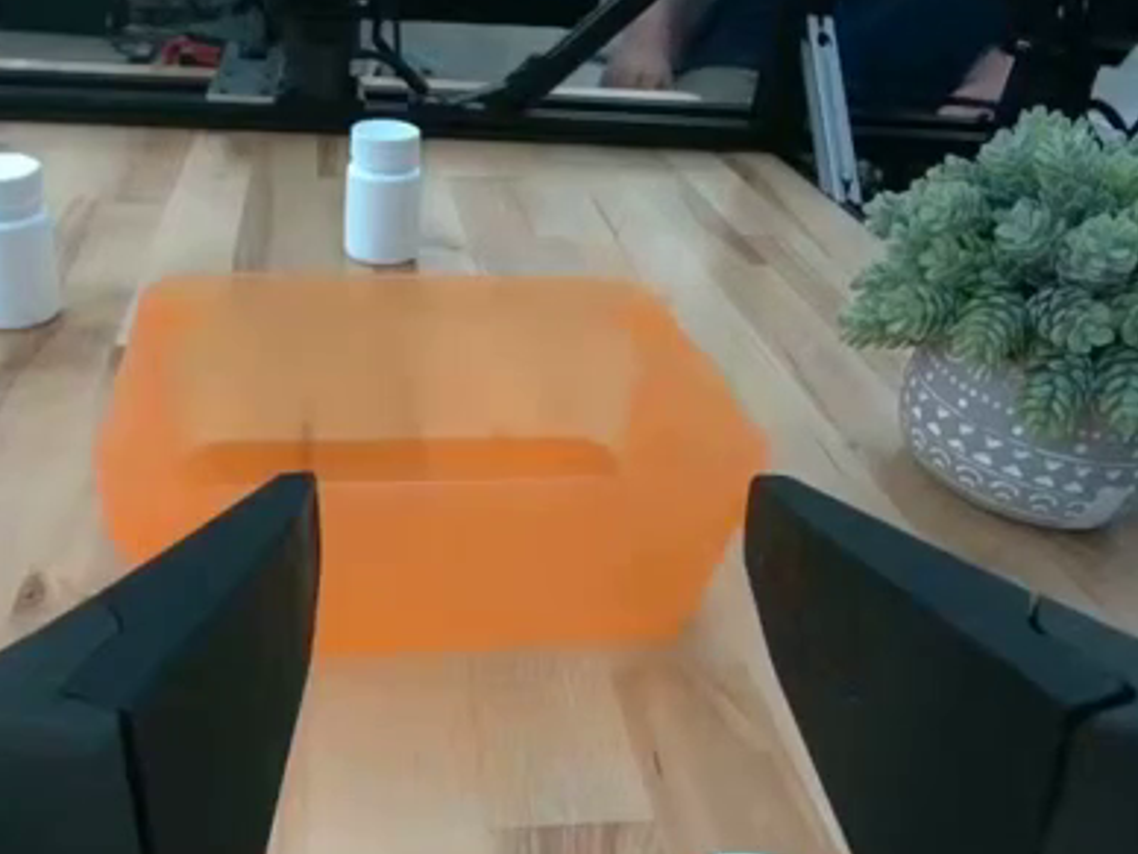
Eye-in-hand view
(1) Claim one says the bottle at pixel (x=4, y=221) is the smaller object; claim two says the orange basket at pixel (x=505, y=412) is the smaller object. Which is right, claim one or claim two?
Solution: claim one
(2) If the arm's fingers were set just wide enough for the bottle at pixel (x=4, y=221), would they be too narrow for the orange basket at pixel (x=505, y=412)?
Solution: yes
